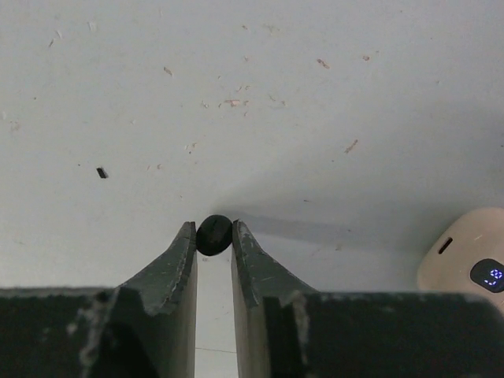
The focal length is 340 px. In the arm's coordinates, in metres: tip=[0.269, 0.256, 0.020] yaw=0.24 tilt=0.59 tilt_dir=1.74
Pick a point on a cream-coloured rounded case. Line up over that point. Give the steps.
Cream-coloured rounded case: at (484, 260)
Spot straight below the gripper: (215, 224)
Error right in the image: about 0.112 m
Error up in the image: about -0.009 m
Image right, in the arm's axes = (cos(yaw), sin(yaw)) = (cos(0.24), sin(0.24)) = (0.971, 0.238)
Image up, in the arm's axes = (-sin(yaw), cos(yaw)) = (-0.238, 0.971)
Move = error right * image right + error up * image up = 0.112 * (0.971, 0.238) + (-0.009) * (-0.238, 0.971) = (0.111, 0.018) m
Target = tip + move = (0.269, 0.256) + (0.111, 0.018) = (0.380, 0.274) m
Distance to move = sqrt(0.111^2 + 0.018^2) = 0.112 m
Lined up to begin with (within 0.02 m)? 0.112 >= 0.02, so no
